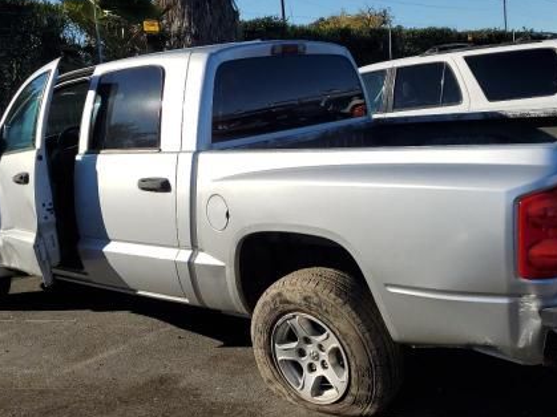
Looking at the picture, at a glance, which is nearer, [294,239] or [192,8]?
[294,239]

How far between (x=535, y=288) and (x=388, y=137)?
253 cm

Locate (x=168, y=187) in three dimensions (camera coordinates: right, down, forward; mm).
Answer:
(-631, -116, 4176)

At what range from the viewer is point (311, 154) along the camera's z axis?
138 inches

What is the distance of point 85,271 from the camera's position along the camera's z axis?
5.05 m

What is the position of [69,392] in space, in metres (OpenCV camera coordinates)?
(-1.26, 1.12, 4.36)

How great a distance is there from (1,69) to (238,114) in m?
8.47

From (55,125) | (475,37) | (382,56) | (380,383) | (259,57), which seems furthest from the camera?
(475,37)

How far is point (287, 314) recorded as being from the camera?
366 centimetres

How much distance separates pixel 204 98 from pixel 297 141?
71 centimetres

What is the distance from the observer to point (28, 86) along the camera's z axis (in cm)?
553

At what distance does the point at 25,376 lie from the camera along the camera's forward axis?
15.4 feet

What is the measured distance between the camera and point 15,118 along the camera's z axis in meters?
5.58

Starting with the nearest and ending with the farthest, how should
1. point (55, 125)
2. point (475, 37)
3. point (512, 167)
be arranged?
point (512, 167) → point (55, 125) → point (475, 37)

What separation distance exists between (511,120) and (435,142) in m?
0.52

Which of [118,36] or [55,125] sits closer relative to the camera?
[55,125]

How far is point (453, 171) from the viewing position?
9.78ft

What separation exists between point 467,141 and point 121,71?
91.7 inches

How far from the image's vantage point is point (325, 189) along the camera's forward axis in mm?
3356

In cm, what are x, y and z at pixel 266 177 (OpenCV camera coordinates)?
(-6, -15, 363)

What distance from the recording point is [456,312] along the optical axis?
9.94ft

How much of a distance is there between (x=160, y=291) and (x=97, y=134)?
3.80 ft

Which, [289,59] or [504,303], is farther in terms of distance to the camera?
[289,59]
